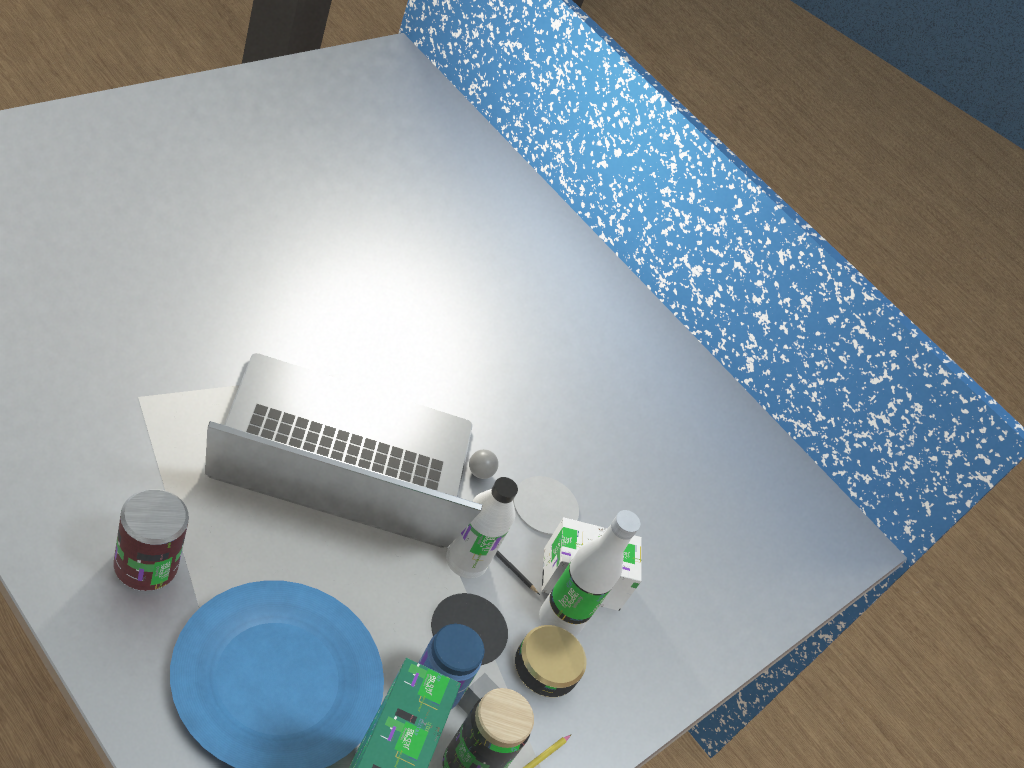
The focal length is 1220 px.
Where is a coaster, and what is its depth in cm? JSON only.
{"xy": [544, 504], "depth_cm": 169.2}
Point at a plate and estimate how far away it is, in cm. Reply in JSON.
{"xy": [276, 676], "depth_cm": 140.4}
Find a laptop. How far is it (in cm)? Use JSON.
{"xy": [350, 438], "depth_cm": 164.8}
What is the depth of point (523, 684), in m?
1.50
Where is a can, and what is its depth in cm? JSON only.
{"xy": [150, 539], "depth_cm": 134.7}
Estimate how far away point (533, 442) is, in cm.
176.4
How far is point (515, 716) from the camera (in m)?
1.31
